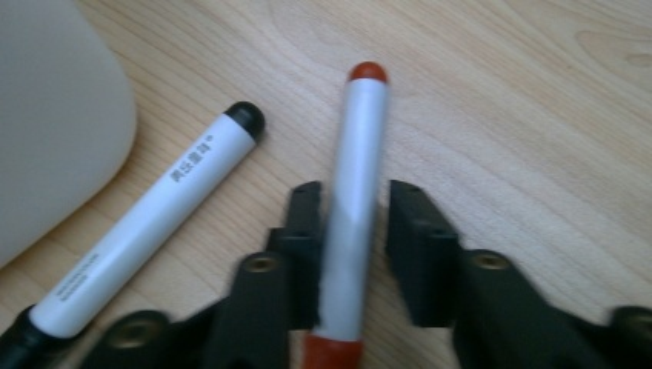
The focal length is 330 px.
Need depth of the point at (205, 114) from the camera.
=> around 126 mm
Need depth of the point at (171, 132) from the camera.
=> around 124 mm
Need depth of the point at (271, 128) from the camera.
=> around 123 mm
Need depth of the point at (40, 97) from the camera.
=> around 75 mm
Need depth of the point at (316, 214) from the camera.
=> around 80 mm
Need depth of the point at (388, 352) from the camera.
=> around 102 mm
Say how far the point at (40, 97) is from the point at (388, 352).
=> around 113 mm
